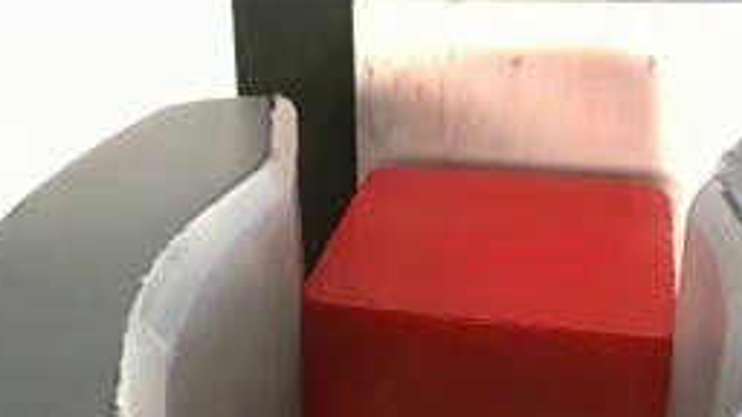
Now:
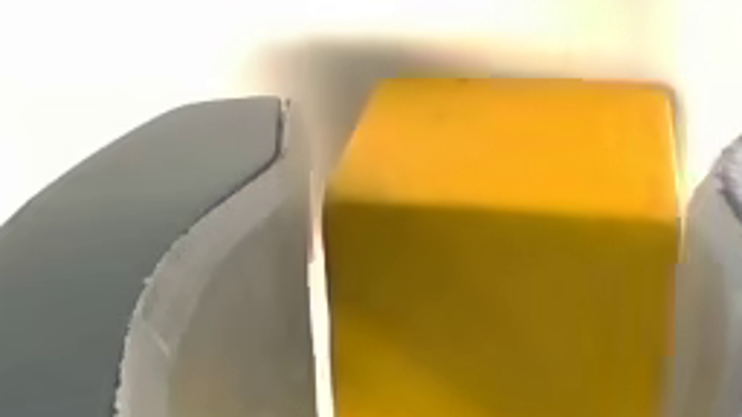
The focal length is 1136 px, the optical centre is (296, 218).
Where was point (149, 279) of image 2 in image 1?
moved
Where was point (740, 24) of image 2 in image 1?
out of view
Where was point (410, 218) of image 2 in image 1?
moved
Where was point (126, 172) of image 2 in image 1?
moved
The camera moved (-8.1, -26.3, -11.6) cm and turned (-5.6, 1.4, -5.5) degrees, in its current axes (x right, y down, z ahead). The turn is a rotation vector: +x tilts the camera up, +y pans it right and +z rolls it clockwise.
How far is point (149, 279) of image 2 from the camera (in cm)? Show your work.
Match in image 1: it moved, so can't triangulate
Depth by eye ~ 8.8 cm
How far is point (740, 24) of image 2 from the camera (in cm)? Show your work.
Match in image 1: out of view, so can't triangulate
Depth by eye ~ 14.8 cm
